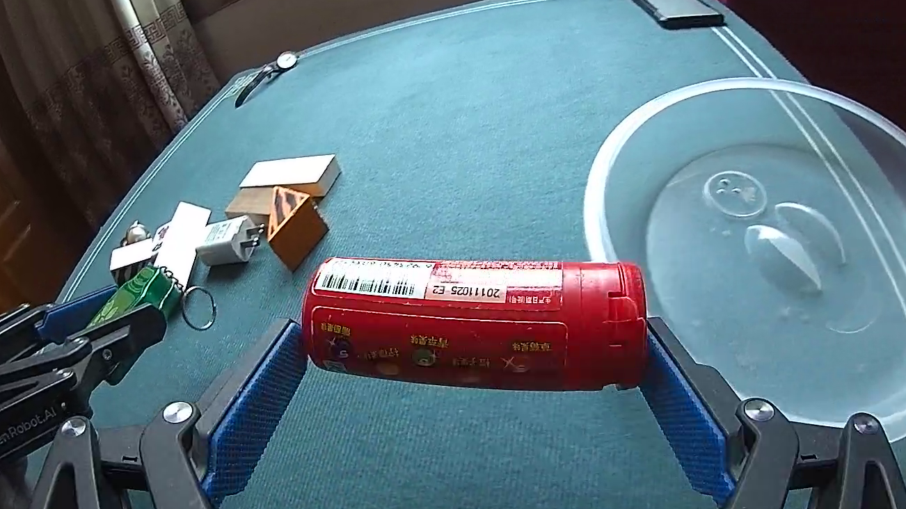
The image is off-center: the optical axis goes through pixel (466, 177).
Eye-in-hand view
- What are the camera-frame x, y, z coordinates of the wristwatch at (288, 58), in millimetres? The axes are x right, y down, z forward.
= [-277, -218, 586]
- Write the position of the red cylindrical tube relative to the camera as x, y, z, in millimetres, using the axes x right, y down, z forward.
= [6, 29, 98]
